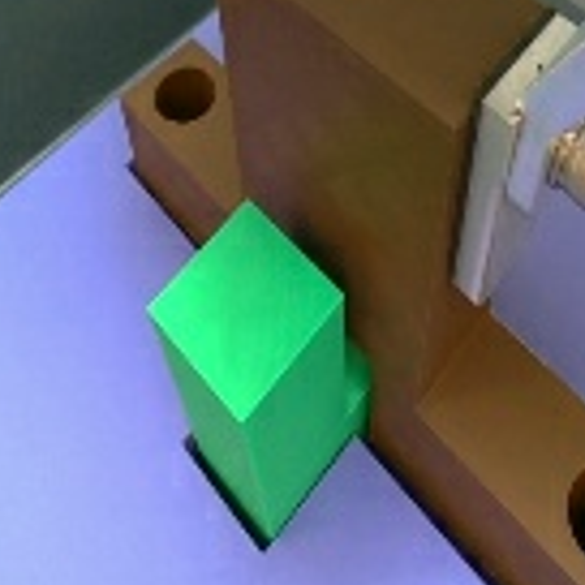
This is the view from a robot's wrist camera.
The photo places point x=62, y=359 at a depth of 20.4cm.
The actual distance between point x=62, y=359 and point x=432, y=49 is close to 13.8cm.
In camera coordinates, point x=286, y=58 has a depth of 13.0cm.
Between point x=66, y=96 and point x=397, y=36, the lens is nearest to point x=397, y=36.
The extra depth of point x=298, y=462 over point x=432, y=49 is 5.2cm.
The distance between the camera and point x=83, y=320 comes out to 20.9cm.
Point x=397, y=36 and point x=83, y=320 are 13.1cm apart.
